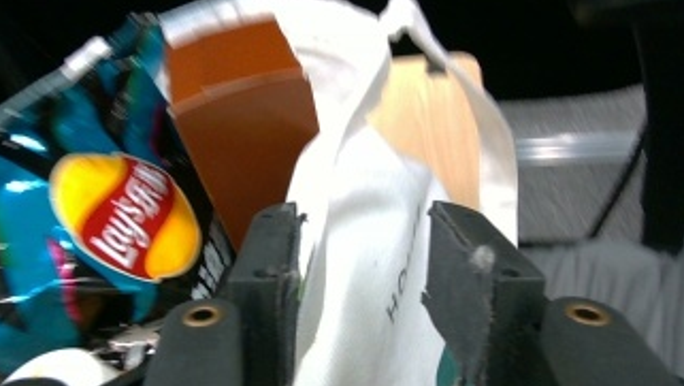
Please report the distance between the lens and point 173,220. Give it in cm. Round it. 18cm
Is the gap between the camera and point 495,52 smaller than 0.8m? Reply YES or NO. NO
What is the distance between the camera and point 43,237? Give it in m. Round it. 0.14m
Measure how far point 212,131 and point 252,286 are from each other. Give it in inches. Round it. 4in
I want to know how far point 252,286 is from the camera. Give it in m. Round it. 0.07m
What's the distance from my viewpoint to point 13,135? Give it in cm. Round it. 16cm
